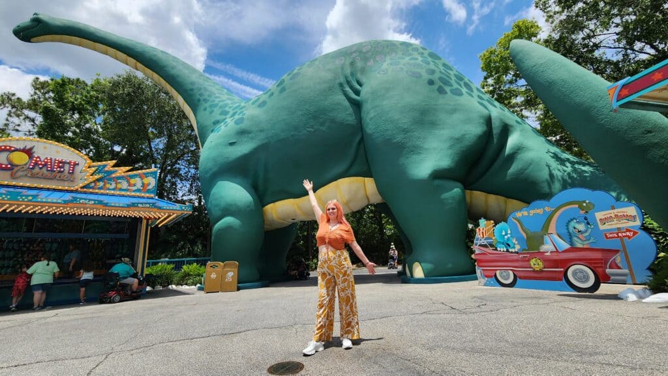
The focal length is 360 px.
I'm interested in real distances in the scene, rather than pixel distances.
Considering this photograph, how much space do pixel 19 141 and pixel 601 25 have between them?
566 inches

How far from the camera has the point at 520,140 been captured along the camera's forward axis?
23.9ft

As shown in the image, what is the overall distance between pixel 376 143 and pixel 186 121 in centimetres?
1647

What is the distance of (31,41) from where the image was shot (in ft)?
34.4

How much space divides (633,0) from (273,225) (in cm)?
1024

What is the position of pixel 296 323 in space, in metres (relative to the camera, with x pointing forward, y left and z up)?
(3.51, 0.37, -1.33)

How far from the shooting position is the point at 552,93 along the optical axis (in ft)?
13.9

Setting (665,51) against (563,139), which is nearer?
(665,51)

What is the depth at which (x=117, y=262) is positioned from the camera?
28.6 ft

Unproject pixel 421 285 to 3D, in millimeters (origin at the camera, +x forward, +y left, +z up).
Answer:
(6039, -1468, -1649)

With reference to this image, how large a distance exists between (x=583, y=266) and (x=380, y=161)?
3794mm

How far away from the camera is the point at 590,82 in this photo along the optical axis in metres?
3.98

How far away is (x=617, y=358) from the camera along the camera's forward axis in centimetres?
203

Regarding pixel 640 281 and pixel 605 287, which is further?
pixel 605 287

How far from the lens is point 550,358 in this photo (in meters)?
2.12

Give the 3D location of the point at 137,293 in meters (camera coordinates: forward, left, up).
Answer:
(7.68, 4.22, -2.26)

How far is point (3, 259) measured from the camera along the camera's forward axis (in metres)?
8.55

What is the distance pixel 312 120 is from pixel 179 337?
5.51m

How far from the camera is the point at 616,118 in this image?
3.63 meters

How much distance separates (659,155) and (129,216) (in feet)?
29.6

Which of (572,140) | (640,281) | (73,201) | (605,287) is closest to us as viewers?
(640,281)

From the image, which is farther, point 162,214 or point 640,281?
point 162,214

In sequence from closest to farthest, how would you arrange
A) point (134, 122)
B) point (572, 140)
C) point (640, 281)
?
point (640, 281), point (572, 140), point (134, 122)
